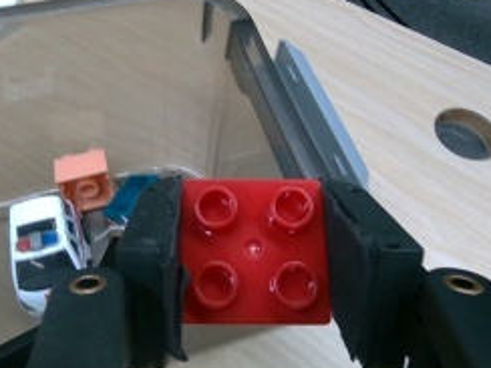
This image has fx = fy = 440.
From the camera's view, which side of the car should I push, left or right, to slide it toward the red four-stud brick at <254, 248>?
left
If a laser pointer held at the red four-stud brick at <254, 248> put its dot on the car, in which direction across the image was it shining, left or right?
left
If you set aside whichever of the car and the red four-stud brick at <254, 248> is farther from the camera, is the red four-stud brick at <254, 248> what remains?
yes
If this photo were flipped upside down, would the orange brick at <85, 177> appear above the car?
no
If both were identical tools, which would look larger to this wrist camera, the red four-stud brick at <254, 248> or the orange brick at <85, 177>?
the red four-stud brick
